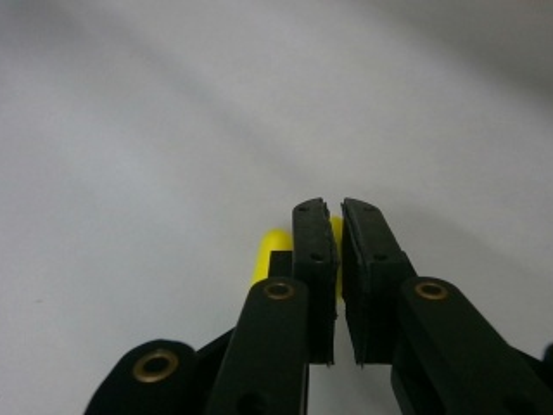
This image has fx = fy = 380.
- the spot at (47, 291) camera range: 145 mm
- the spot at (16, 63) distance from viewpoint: 204 mm
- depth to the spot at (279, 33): 166 mm
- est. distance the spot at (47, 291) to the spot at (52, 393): 36 mm
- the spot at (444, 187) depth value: 121 mm
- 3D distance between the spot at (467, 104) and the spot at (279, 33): 86 mm
